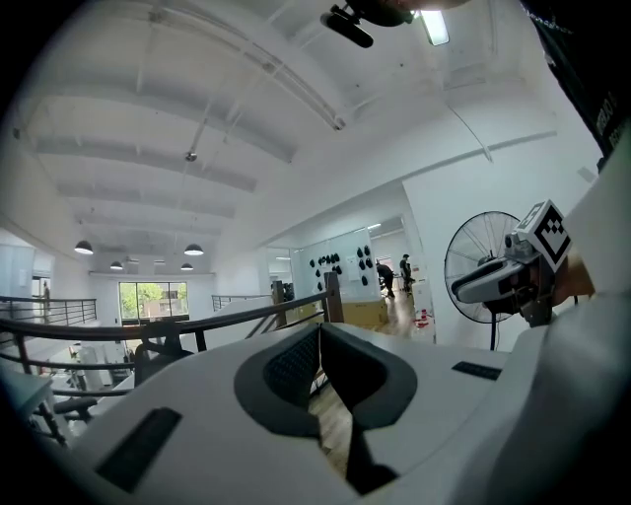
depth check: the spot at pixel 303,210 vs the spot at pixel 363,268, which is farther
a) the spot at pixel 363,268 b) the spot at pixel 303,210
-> a)
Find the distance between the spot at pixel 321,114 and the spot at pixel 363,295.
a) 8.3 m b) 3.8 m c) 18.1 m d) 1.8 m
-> b)
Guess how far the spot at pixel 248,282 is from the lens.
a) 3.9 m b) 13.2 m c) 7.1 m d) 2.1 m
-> a)
